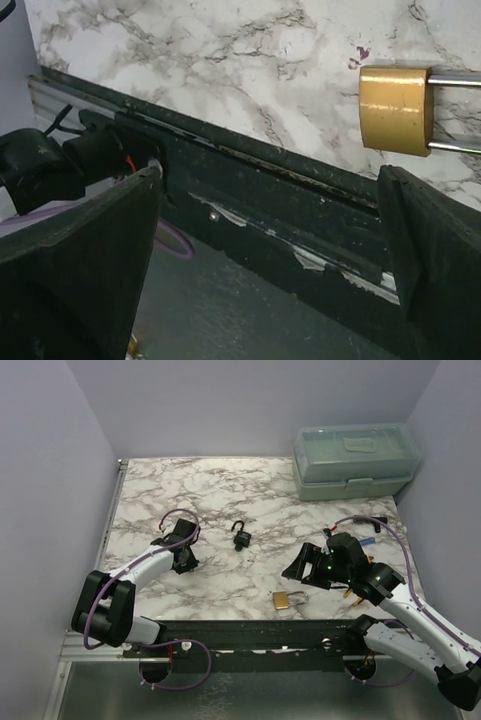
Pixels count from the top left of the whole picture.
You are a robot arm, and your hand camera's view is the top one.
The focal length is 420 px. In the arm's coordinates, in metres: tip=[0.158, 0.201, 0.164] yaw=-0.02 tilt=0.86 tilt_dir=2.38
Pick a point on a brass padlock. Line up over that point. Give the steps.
Brass padlock: pixel (396, 110)
Spot straight below the gripper: (427, 94)
Error right in the picture ≈ -0.018 m
Error up in the picture ≈ -0.012 m
Picture right, in the arm's axes = (cos(yaw), sin(yaw)) = (cos(-0.02), sin(-0.02)) = (1.000, -0.020)
Picture up, in the arm's axes = (-sin(yaw), cos(yaw)) = (0.020, 1.000)
Move = error right * picture right + error up * picture up = -0.018 * (1.000, -0.020) + (-0.012) * (0.020, 1.000) = (-0.018, -0.012) m
Goal = tip + move = (0.158, 0.201) + (-0.018, -0.012) = (0.140, 0.189) m
Length of the move = sqrt((-0.018)^2 + (-0.012)^2) = 0.022 m
Lined up already (within 0.02 m)? 0.022 >= 0.02, so no
